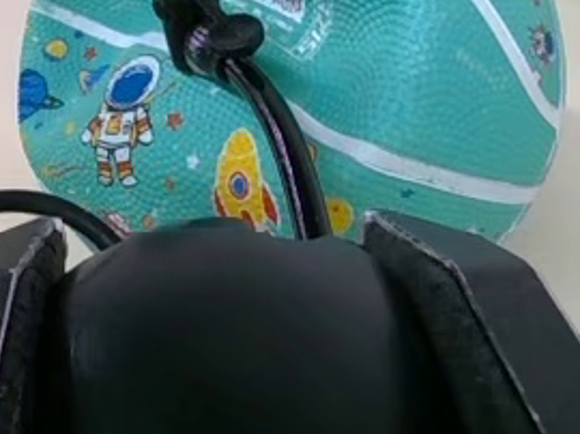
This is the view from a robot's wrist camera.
**Question:** what is distance of the spot at pixel (282,417) to the camera
Measure in metres.
**Answer:** 0.068

**Question:** what is distance of the spot at pixel (321,160) to the camera
Measure in metres.
**Answer:** 0.242

**Question:** what is distance of the spot at pixel (91,24) to the camera
Measure in metres.
**Answer:** 0.286

**Question:** what is distance of the spot at pixel (172,383) to the camera
Measure in metres.
**Answer:** 0.069

**Question:** what is distance of the spot at pixel (140,172) to the camera
Measure in metres.
**Answer:** 0.258

**Question:** what is distance of the spot at pixel (46,41) to the camera
Measure in metres.
**Answer:** 0.294

**Question:** Depth reading at the spot at pixel (241,29)? Measure in metres.
**Answer:** 0.228

